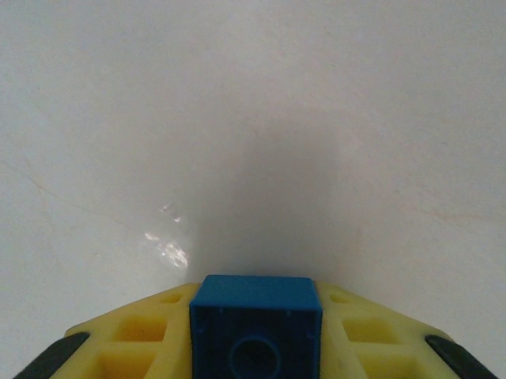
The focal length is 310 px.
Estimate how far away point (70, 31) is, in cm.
10.0
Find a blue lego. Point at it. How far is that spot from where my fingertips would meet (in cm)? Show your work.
Where the fingertips would meet: at (255, 300), depth ≈ 9.4 cm
Blue lego: at (257, 324), depth ≈ 7.2 cm
Forward = object depth − fingertip depth = 7.2 − 9.4 = -2.2 cm
Right of the fingertips ≈ 0.0 cm
Down from the fingertips ≈ -0.2 cm
Distance = √(forward² + right² + down²) = √((-2.2)² + 0.0² + (-0.2)²) = 2.2 cm
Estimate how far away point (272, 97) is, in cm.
9.5
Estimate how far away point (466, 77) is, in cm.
8.9
